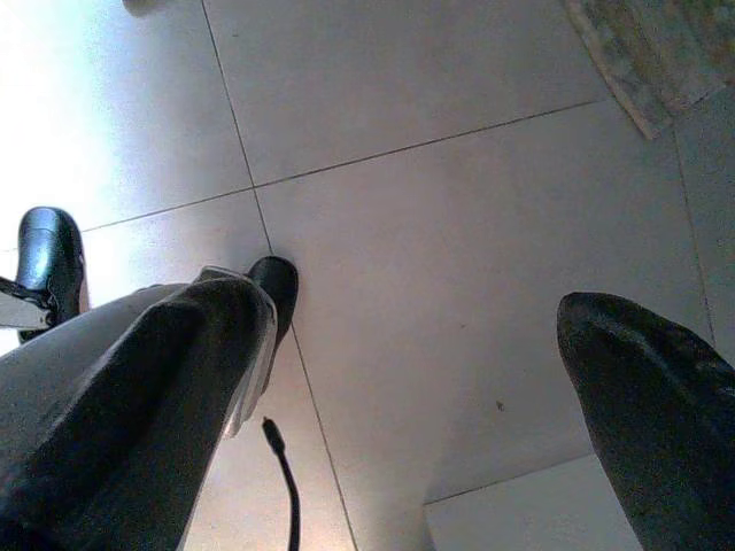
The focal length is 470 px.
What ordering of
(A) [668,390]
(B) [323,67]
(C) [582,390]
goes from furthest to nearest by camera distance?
(B) [323,67] → (C) [582,390] → (A) [668,390]

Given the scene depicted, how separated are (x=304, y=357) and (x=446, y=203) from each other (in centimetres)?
27.7

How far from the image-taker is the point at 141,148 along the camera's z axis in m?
0.581

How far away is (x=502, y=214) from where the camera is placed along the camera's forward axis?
0.622 m

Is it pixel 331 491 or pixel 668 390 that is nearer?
pixel 668 390

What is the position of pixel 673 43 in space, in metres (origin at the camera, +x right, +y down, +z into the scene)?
(0.412, -0.306, 0.625)

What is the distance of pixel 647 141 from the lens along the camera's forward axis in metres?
0.633

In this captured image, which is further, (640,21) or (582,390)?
(640,21)

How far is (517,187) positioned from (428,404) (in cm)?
31.7

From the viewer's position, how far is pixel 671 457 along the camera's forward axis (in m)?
0.066

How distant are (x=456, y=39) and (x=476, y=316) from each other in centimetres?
36.3

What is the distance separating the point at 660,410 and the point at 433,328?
56.5 cm

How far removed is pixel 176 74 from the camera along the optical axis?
577 millimetres

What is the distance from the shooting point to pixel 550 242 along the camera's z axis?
0.631 meters

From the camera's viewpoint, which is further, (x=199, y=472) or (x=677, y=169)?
(x=677, y=169)

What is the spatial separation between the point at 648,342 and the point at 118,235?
2.068 ft

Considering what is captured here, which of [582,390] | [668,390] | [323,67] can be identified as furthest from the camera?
[323,67]

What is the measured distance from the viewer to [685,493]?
6.4cm

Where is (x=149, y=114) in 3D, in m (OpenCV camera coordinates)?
(-0.272, -0.195, 0.579)

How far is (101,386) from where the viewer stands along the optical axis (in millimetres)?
61

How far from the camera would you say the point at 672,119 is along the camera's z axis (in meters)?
0.633

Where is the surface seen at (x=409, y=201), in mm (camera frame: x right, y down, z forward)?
(54, -90, 611)

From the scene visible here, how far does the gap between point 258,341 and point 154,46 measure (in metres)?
0.599
